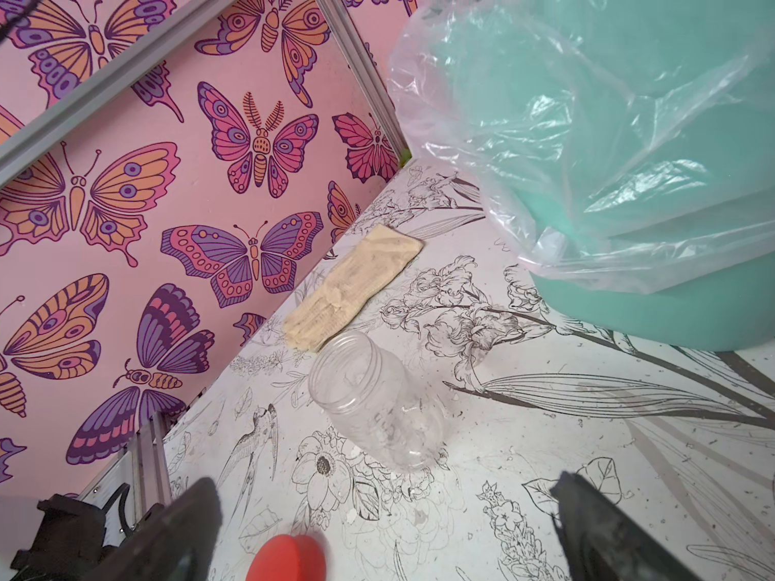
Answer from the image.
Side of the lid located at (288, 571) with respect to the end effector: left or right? Left
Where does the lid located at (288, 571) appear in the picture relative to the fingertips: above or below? Below
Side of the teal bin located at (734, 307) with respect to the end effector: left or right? Right
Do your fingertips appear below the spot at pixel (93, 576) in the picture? No
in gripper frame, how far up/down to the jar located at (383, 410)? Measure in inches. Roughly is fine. 4 in down
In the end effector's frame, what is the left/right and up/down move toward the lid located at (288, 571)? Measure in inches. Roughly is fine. 3 in left and 9 in down
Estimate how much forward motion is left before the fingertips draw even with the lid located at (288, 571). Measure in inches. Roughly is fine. Roughly 4 in
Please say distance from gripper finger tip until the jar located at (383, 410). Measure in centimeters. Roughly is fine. Roughly 17 cm
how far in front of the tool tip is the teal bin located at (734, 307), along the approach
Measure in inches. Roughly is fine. Roughly 5 in
